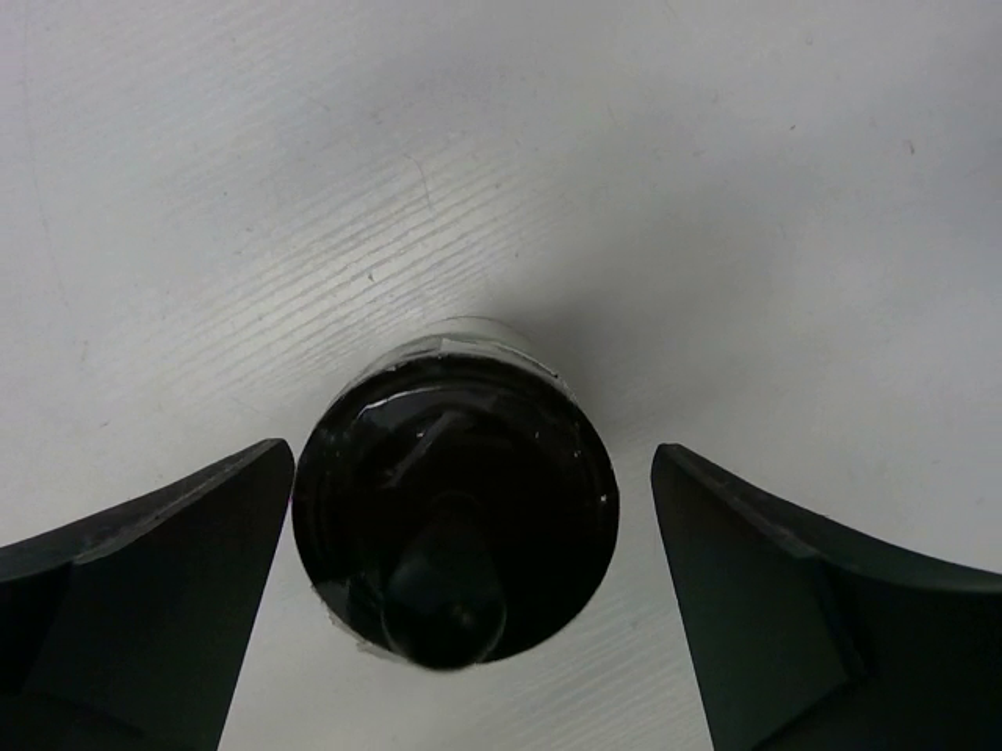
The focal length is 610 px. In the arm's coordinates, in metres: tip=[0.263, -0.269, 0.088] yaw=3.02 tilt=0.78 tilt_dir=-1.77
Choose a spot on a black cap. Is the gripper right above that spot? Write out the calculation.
Black cap: pixel (454, 532)
Going straight down, the gripper lands at: (470, 455)
Error right in the image ≈ -0.004 m
Error up in the image ≈ 0.001 m
Image right, in the arm's axes = (cos(yaw), sin(yaw)) = (cos(3.02), sin(3.02)) = (-0.993, 0.121)
Image up, in the arm's axes = (-sin(yaw), cos(yaw)) = (-0.121, -0.993)
Move = error right * image right + error up * image up = -0.004 * (-0.993, 0.121) + 0.001 * (-0.121, -0.993) = (0.004, -0.001) m
New position = tip + move = (0.263, -0.269) + (0.004, -0.001) = (0.267, -0.270) m
Distance to move = sqrt(0.004^2 + (-0.001)^2) = 0.004 m
Lined up (within 0.02 m)? 0.004 < 0.02, so yes
